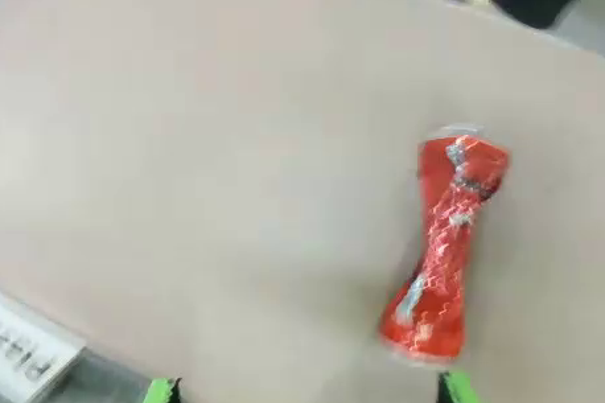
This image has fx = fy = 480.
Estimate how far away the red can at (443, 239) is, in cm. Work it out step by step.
Physical size ≈ 12.0 cm
Opposite edges: (414, 359), (469, 135)
Size in the image = √((469 - 414)² + (359 - 135)²) = 231 px
Distance = focal length × physical size / size in the image = 480 × 12.0 / 231 = 24.9 cm
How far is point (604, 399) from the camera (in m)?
0.27
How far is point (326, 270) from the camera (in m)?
0.30
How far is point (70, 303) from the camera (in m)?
0.34
